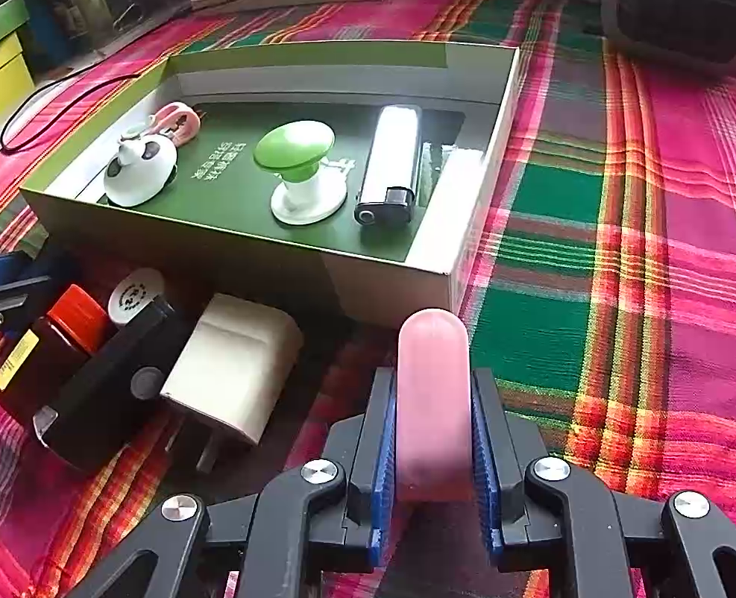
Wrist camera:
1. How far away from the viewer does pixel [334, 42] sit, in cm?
22.7
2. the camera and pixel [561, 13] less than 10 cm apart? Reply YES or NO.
NO
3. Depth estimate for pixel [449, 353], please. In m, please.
0.111
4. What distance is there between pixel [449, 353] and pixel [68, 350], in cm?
13.6
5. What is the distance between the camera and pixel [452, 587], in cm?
10.2
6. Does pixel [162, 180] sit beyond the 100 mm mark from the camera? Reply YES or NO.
YES
